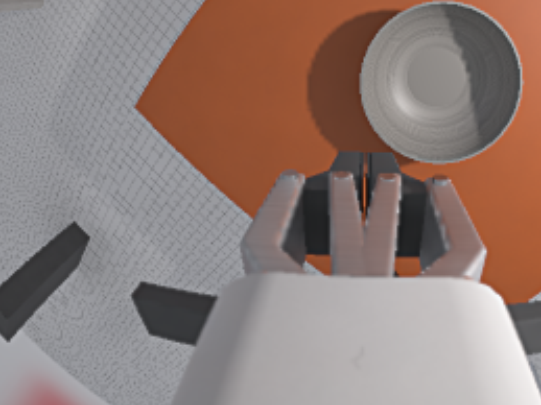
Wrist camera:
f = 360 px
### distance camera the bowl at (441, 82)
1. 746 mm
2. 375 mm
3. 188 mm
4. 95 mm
2

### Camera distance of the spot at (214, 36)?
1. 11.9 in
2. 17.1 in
2

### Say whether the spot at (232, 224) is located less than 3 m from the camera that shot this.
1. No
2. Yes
2

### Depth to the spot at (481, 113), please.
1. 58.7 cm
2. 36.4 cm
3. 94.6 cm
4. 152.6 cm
2

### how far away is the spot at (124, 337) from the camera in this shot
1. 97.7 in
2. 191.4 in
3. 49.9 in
1

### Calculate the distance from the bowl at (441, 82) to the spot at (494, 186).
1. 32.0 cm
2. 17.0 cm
2

